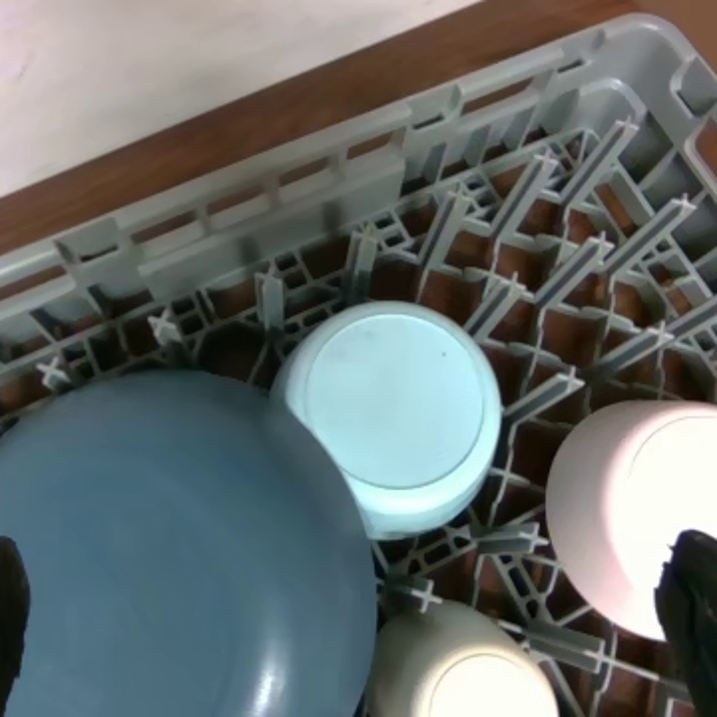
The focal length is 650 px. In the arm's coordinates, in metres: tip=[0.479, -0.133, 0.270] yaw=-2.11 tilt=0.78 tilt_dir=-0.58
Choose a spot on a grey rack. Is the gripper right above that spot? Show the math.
Grey rack: pixel (200, 222)
Where the gripper would land: (315, 592)
Offset right in the picture ≈ -0.063 m
Offset up in the picture ≈ 0.180 m
Picture right, in the arm's axes = (cos(yaw), sin(yaw)) = (cos(-2.11), sin(-2.11)) = (-0.513, -0.858)
Picture up, in the arm's axes = (-sin(yaw), cos(yaw)) = (0.858, -0.513)
Move = offset right · picture right + offset up · picture up = -0.063 · (-0.513, -0.858) + 0.180 · (0.858, -0.513) = (0.187, -0.038) m
Goal = tip + move = (0.479, -0.133) + (0.187, -0.038) = (0.666, -0.171) m
Length of the move = √(0.187² + (-0.038)²) = 0.191 m
Lined up (within 0.02 m)? 0.191 ≥ 0.02, so no
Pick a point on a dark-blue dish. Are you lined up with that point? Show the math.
Dark-blue dish: pixel (162, 560)
Where the gripper would land: (315, 592)
Offset right in the picture ≈ -0.056 m
Offset up in the picture ≈ 0.010 m
Picture right, in the arm's axes = (cos(yaw), sin(yaw)) = (cos(-2.11), sin(-2.11)) = (-0.513, -0.858)
Picture up, in the arm's axes = (-sin(yaw), cos(yaw)) = (0.858, -0.513)
Move = offset right · picture right + offset up · picture up = -0.056 · (-0.513, -0.858) + 0.010 · (0.858, -0.513) = (0.037, 0.043) m
Goal = tip + move = (0.479, -0.133) + (0.037, 0.043) = (0.516, -0.090) m
Length of the move = √(0.037² + 0.043²) = 0.057 m
Lined up (within 0.02 m)? 0.057 ≥ 0.02, so no
